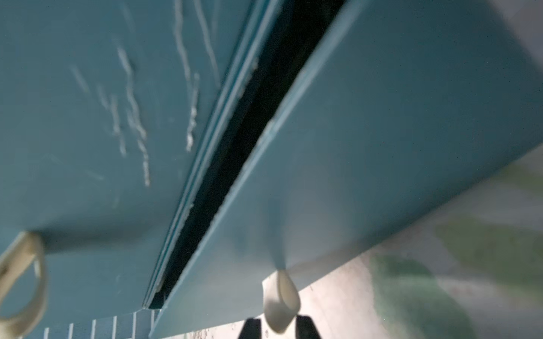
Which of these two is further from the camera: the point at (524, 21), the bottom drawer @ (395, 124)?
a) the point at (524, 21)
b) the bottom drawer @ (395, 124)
a
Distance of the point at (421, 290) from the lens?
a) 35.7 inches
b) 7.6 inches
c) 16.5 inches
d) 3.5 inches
d
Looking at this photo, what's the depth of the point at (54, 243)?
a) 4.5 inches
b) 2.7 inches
b
